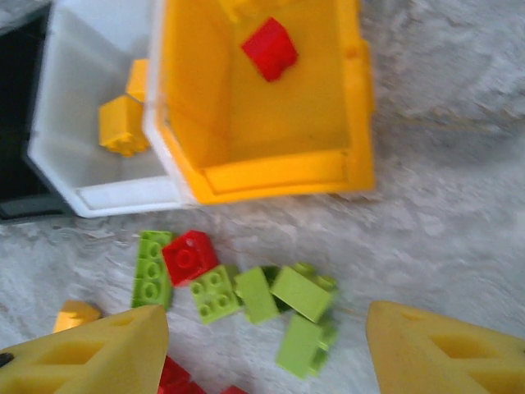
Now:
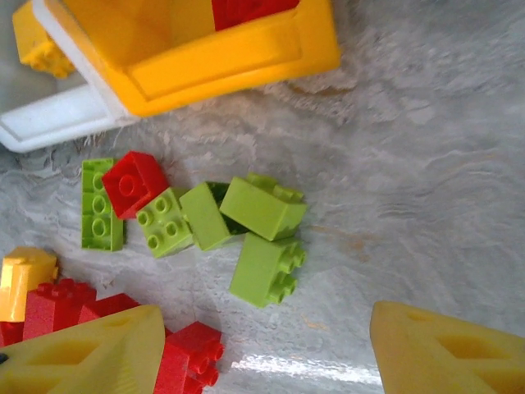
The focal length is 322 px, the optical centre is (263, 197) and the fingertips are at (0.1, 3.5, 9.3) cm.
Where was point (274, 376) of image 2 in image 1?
out of view
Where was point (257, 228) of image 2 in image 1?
[302, 310]
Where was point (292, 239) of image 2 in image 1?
[327, 319]
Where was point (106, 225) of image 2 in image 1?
[156, 289]
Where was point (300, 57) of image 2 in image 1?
[347, 181]
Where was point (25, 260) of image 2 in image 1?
[77, 314]
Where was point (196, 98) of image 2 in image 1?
[256, 197]
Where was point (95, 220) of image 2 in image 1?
[146, 283]
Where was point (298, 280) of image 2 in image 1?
[328, 355]
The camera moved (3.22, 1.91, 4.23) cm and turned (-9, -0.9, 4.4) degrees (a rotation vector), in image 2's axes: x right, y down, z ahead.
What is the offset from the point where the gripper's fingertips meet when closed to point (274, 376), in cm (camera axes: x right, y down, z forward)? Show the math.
Same point in image 1: out of view, so can't triangulate
Estimated depth ~ 17.8 cm
Right of the camera = (x - centre x) * depth / focal length = (274 - 263) * 17.8 / 322 = 0.6 cm
Down from the camera = (y - centre y) * depth / focal length = (376 - 197) * 17.8 / 322 = 9.9 cm
From the fingertips = (right, down, depth) - fingertips = (0.6, 9.9, 17.8) - (0.1, 3.5, 9.3) = (0.5, 6.4, 8.5) cm
Between the fingers? no
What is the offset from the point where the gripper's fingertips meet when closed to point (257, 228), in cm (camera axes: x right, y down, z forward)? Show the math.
Same point in image 1: (302, 310)
Lens distortion: small
Without the rotation = (302, 310) rotated by (9, 0.9, -4.4) degrees = (312, 253)
Disparity in x = 312 - 257 = 55 px
Pixels from centre = 312 - 263 = 49 px
Depth = (focal length * move right - pixels from centre * move ahead) / disparity = (322 * 3.22 - 49 * 4.23) / 55 = (1036.84 - 207.27) / 55 = 829.57 / 55 = 15.1 cm
Right of the camera = (x - centre x) * depth / focal length = (257 - 263) * 15.1 / 322 = -0.3 cm
Down from the camera = (y - centre y) * depth / focal length = (228 - 197) * 15.1 / 322 = 1.5 cm
From the fingertips = (right, down, depth) - fingertips = (-0.3, 1.5, 15.1) - (0.1, 3.5, 9.3) = (-0.4, -2.0, 5.8) cm
Between the fingers? no
